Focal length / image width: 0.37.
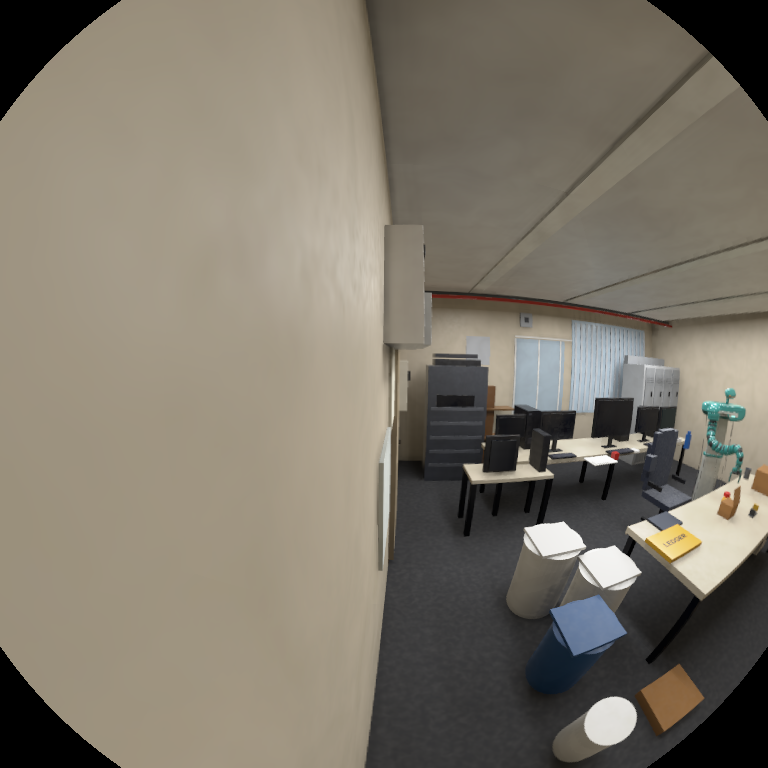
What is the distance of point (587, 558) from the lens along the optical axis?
4.135 ft

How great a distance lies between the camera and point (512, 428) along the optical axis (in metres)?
3.293

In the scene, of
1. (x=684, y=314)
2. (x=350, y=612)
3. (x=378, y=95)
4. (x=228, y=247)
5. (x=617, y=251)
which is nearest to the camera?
(x=228, y=247)

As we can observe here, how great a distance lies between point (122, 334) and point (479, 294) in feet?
15.033

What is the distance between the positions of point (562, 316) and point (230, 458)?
5.870 meters

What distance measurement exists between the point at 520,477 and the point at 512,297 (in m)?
2.902

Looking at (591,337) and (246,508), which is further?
(591,337)

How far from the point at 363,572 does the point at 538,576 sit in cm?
154.1

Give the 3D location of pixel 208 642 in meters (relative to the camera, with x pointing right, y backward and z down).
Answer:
(-0.087, -0.076, 0.129)

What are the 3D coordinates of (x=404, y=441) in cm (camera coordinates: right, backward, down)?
(37.4, -503.7, 105.0)

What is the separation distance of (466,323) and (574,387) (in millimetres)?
2566

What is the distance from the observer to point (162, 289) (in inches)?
3.12

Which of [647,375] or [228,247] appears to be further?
[647,375]

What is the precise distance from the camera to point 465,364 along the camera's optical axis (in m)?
4.017

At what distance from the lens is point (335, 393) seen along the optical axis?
1.220 ft

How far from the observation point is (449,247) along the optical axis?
2492 millimetres

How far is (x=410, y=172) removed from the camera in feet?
4.312

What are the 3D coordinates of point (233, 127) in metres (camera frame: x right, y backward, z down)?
(-0.082, -0.091, -0.140)

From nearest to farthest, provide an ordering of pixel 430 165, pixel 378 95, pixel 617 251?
pixel 378 95 < pixel 430 165 < pixel 617 251

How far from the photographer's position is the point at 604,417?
9.699ft

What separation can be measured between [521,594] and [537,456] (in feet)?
5.230

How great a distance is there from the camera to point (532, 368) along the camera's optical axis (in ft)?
15.476

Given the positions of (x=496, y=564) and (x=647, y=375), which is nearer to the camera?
(x=496, y=564)
